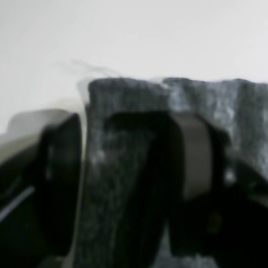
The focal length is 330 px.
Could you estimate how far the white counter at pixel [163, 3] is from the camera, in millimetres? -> 121 millimetres
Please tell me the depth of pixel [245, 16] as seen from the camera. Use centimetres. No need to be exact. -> 13 centimetres
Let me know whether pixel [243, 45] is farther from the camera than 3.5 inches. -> Yes
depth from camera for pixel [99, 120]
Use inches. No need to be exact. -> 4 inches
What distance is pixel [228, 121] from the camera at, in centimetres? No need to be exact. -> 11 centimetres
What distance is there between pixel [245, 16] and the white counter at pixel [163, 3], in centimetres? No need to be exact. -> 3 centimetres
